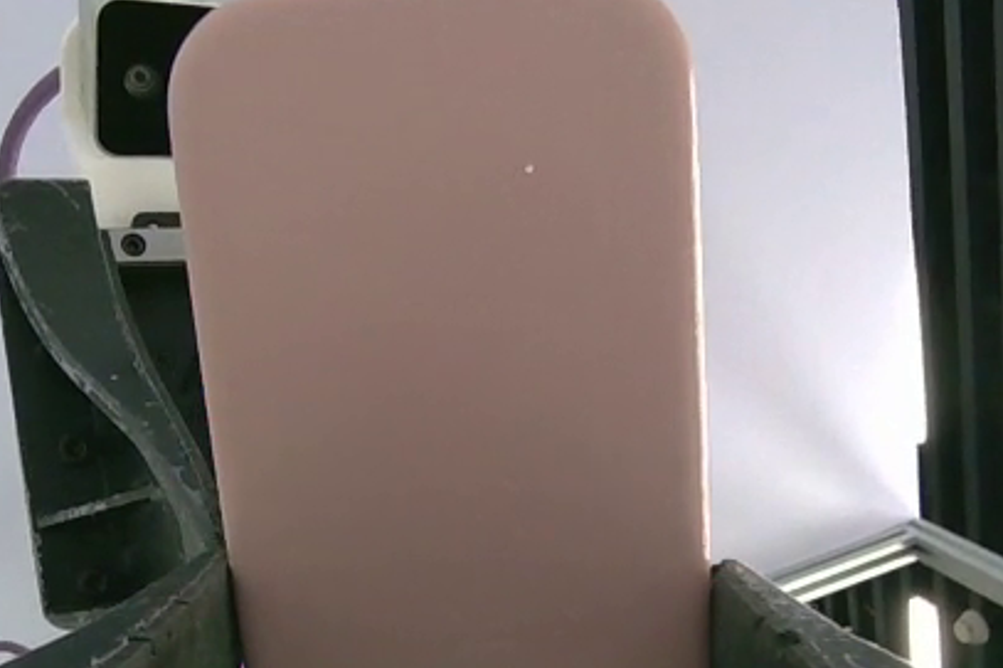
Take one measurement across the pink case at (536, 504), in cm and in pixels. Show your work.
Physical span ≈ 6.5 cm
Opposite edges: (228, 523), (703, 494)
Span in the image = √((703 − 228)² + (523 − 494)²) = 476 px
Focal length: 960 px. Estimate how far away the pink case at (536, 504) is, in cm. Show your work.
Distance = focal length × physical span ÷ span in the image = 960 × 6.5 ÷ 476 = 13.1 cm
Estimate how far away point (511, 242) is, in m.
0.123
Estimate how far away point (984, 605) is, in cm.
269.9
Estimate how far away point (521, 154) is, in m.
0.121
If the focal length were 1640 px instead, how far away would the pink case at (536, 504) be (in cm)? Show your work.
Distance = focal length × physical span ÷ span in the image = 1640 × 6.5 ÷ 476 = 22.4 cm
